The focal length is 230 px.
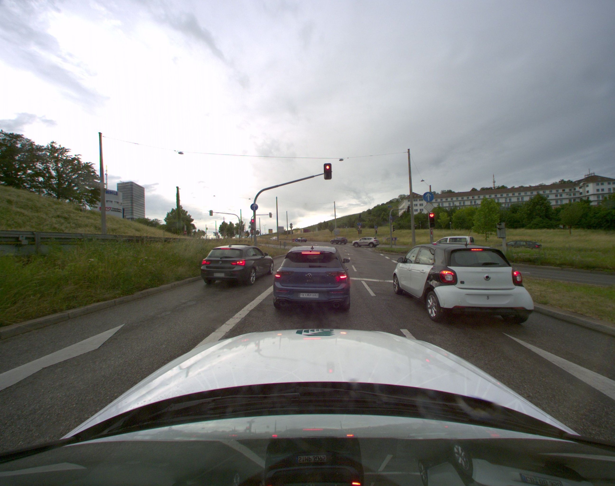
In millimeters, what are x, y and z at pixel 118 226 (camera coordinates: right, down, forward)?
(-25803, -1997, 30749)

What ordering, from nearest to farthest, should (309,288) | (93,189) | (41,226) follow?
(309,288) → (41,226) → (93,189)

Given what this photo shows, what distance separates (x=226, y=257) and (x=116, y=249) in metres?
3.86

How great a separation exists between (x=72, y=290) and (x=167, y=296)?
1.93 metres

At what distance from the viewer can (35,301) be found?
14.7 ft

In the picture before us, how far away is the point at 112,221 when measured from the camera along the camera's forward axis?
106ft

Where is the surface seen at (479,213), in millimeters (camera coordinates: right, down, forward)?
(27635, -4587, 37920)

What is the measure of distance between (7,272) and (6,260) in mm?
347

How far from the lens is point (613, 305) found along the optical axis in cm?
519

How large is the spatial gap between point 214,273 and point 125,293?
2.34 metres

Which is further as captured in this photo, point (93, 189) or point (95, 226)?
point (93, 189)

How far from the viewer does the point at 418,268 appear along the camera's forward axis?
5291mm

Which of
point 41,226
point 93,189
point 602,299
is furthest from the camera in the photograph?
point 93,189

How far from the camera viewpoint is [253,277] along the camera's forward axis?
28.2 ft

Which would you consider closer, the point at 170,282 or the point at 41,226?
the point at 170,282

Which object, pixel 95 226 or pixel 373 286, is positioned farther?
pixel 95 226

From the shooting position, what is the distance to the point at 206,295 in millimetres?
6717

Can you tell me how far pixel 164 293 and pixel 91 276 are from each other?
1.72 m

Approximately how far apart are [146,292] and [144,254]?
214cm

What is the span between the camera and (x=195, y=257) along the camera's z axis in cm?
1022

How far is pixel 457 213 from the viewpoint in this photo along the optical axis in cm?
7012

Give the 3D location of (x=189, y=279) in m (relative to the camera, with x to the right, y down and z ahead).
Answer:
(-4.57, 1.40, 8.61)

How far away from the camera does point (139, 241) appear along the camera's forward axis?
9.75 metres
